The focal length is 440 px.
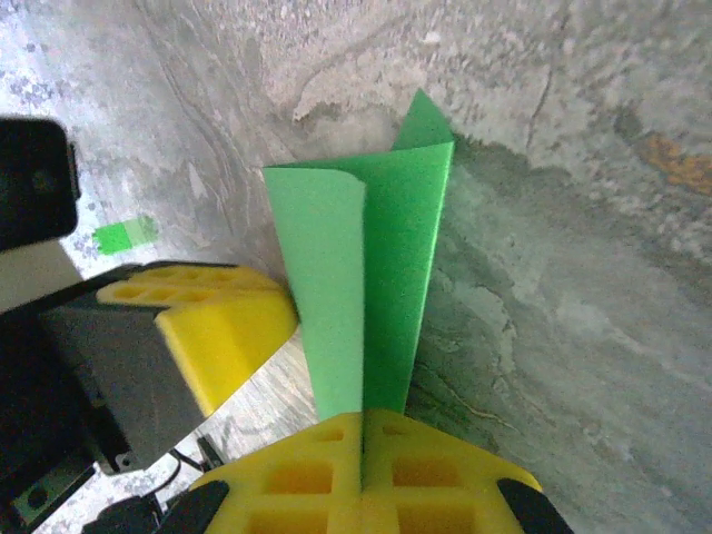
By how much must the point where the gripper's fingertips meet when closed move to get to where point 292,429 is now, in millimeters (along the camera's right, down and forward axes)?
(-34, 45, 122)

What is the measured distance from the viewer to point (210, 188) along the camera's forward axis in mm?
191

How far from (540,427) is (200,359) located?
0.302 ft

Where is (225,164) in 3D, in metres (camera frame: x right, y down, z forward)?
(-0.051, -0.040, 0.166)

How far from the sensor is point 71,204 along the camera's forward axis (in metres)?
0.164

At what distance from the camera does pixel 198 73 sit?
15.8cm

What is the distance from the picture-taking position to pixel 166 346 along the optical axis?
125 millimetres

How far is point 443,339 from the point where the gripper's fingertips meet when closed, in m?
0.026

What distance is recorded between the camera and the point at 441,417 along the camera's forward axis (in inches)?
4.14

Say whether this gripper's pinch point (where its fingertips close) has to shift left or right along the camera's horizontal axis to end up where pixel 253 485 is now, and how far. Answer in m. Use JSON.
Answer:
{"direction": "left", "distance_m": 0.017}

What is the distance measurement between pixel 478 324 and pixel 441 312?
1.0cm

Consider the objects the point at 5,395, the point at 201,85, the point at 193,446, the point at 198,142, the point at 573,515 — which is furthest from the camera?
the point at 193,446

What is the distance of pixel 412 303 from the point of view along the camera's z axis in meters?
0.096

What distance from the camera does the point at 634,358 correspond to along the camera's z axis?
61mm

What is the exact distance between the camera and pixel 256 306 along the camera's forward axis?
0.135 metres

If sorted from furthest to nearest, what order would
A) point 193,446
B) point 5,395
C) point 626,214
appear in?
point 193,446 → point 5,395 → point 626,214

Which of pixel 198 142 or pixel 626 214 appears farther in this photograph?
pixel 198 142

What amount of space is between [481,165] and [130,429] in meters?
0.134

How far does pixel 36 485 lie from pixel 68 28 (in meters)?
0.373

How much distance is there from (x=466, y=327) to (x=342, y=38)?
6.4 cm

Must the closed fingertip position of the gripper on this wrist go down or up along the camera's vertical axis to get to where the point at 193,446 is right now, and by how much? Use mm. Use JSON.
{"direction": "down", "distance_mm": 214}

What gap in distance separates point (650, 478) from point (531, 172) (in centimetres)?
5.0

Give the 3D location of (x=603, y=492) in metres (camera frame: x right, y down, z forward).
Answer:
(0.042, 0.038, 0.073)

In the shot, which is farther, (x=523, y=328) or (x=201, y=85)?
(x=201, y=85)

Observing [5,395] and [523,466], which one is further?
[5,395]

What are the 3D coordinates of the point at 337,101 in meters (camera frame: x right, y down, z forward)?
(-0.004, -0.037, 0.097)

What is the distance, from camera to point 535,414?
80 millimetres
